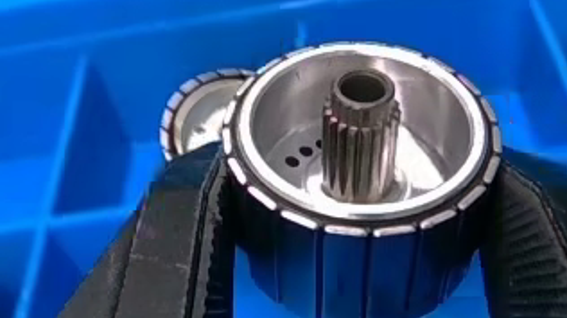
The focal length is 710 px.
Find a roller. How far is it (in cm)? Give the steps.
Position in the image: (363, 155)
Opposite edges: (234, 185), (492, 185)
Span in the image = 492 - 234 = 258 px
Physical span ~ 3.0 cm
Distance = focal length * physical span / span in the image = 710 * 3.0 / 258 = 8.3 cm
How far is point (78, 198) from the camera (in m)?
0.159
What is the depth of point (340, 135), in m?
0.083
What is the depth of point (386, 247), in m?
0.079
